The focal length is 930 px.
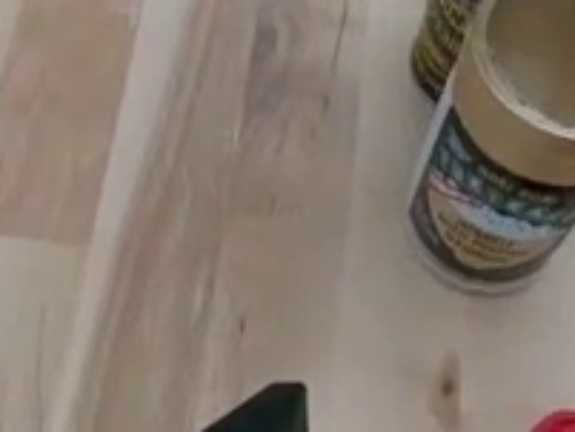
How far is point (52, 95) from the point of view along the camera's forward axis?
1.179 feet

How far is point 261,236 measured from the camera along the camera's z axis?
1.108 ft

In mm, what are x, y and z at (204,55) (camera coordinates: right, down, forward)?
(-30, -61, 371)

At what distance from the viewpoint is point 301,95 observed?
0.366 meters

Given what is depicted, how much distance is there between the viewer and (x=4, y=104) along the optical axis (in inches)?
14.03

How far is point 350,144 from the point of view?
0.357m

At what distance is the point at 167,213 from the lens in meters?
0.340

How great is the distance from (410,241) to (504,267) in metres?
0.045

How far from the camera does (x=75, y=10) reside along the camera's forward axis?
0.377 meters

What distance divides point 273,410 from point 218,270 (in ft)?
0.771

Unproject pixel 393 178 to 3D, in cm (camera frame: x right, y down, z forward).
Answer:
(4.1, -1.4, 35.1)

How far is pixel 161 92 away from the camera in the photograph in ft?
1.190

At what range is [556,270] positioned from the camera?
0.338 meters

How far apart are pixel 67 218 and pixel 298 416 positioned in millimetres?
250

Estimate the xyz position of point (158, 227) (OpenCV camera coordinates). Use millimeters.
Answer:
(-44, 5, 337)

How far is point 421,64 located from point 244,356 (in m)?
0.134
